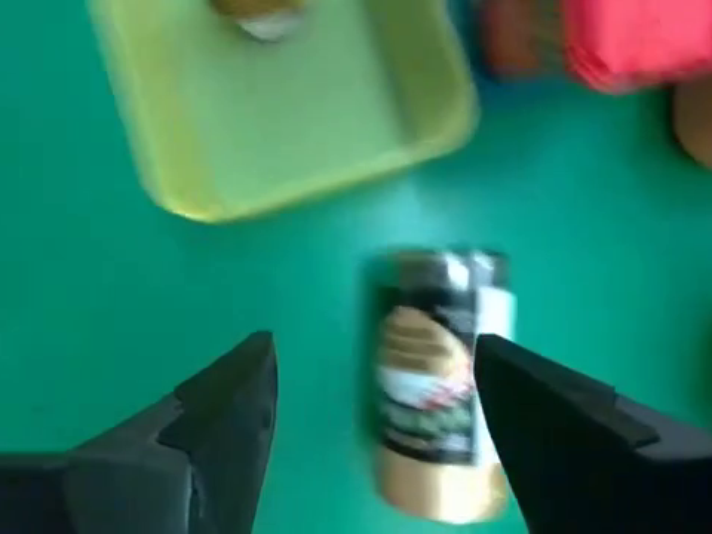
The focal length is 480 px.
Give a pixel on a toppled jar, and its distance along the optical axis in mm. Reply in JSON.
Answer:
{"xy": [436, 381], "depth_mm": 193}

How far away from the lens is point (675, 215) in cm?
26.2

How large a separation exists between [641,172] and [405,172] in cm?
12.6

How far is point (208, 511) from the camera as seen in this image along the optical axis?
6.3 centimetres

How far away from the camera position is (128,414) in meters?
0.241

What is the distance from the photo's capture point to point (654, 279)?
0.261m

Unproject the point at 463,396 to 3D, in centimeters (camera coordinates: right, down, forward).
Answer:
(4.2, 5.2, 19.2)

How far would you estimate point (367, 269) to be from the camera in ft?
0.819

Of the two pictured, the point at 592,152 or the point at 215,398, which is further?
the point at 592,152

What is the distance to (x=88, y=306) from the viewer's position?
23.9 cm

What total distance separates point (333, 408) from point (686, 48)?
203 millimetres

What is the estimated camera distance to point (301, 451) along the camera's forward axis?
0.248 metres

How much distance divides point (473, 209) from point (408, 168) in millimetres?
40

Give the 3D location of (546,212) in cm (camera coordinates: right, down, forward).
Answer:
(10.0, -2.8, 25.6)

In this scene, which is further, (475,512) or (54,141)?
(54,141)

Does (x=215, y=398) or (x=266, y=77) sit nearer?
(x=215, y=398)

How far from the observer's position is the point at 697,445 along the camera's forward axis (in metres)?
0.060

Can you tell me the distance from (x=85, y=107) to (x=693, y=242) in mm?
327
